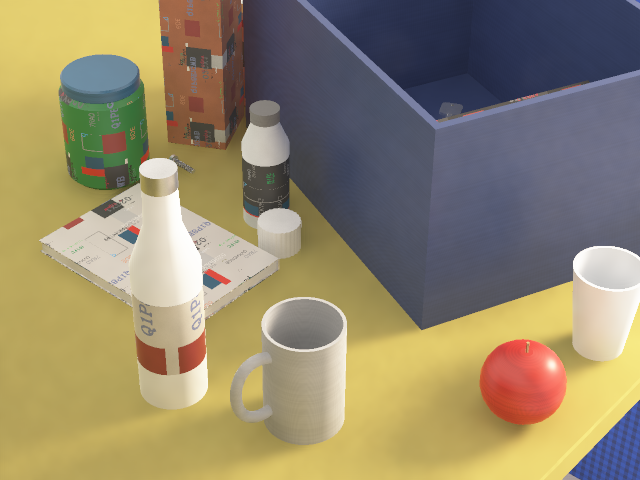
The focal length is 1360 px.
**Report the depth value at the key at 450,109.**
5.2 ft

**Report the depth value at the cap at 279,232.**
4.4 ft

**Report the depth value at the surface at 134,174.**
4.7 ft

**Report the depth value at the bottle at 265,163.**
4.4 ft

**Report the depth value at the surface at 129,199.**
4.6 ft

**Report the depth value at the surface at 510,473.**
3.7 ft

**How far away does the surface at 381,255 sit from the point where this was shot?**
4.3 ft

